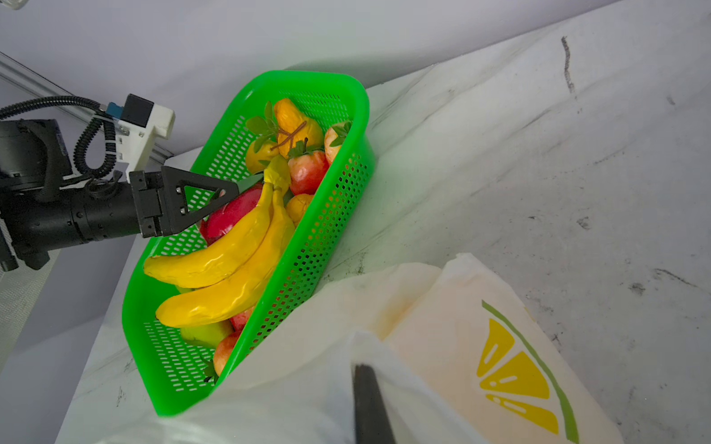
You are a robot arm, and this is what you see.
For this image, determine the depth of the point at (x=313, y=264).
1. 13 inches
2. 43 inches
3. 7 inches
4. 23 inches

1.

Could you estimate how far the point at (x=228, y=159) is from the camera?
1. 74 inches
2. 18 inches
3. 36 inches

2.

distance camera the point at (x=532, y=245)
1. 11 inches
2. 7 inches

1.

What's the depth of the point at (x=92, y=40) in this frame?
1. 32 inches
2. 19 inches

2.

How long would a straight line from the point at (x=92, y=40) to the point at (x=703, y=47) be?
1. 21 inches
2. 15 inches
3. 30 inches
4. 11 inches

3.

